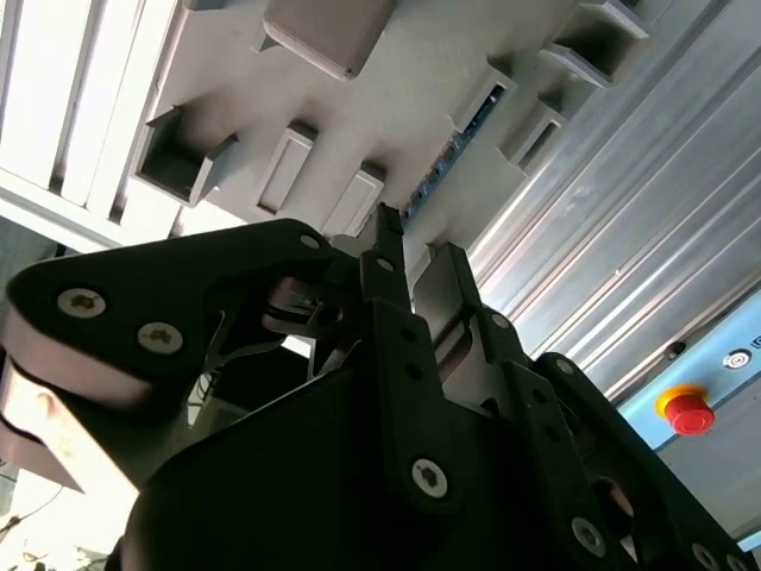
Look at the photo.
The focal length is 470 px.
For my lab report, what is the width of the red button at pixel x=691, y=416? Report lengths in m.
About 0.027 metres across.

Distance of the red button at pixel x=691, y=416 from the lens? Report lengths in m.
0.326 metres or so.

